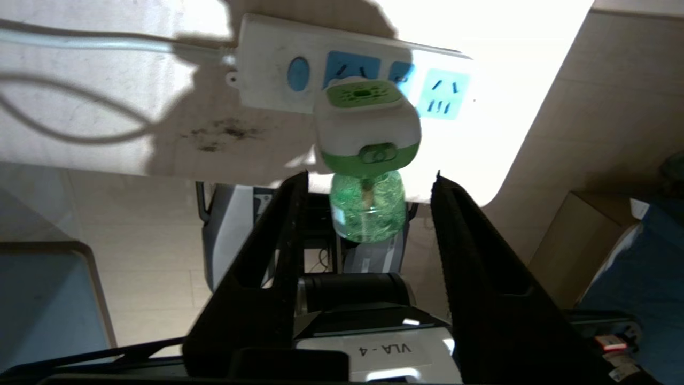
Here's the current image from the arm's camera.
Input: distance camera point (x=468, y=118)
Roughly is fine.
Output: roughly 12 inches
Input: Which of point (x=95, y=292) or the power strip at (x=267, y=72) is the shorter distance from the camera?
Output: the power strip at (x=267, y=72)
Input: Is point (x=498, y=82) more than 22 inches from where the picture was taken? (yes/no)
Output: no
Input: Give me the difference in range between point (x=618, y=320) and point (x=498, y=105), the first being farther. Roughly is fine.
Output: roughly 7 inches
Input: Tell me which of point (x=47, y=27) and point (x=52, y=136) is more distant from the lens.
Output: point (x=52, y=136)
Input: From the power strip at (x=267, y=72), how far is point (x=52, y=136)? Roughly is fine.
Output: roughly 6 inches
Input: Give the 3D distance separating point (x=468, y=118) and point (x=618, y=320). Roughly is fine.
Output: roughly 16 inches
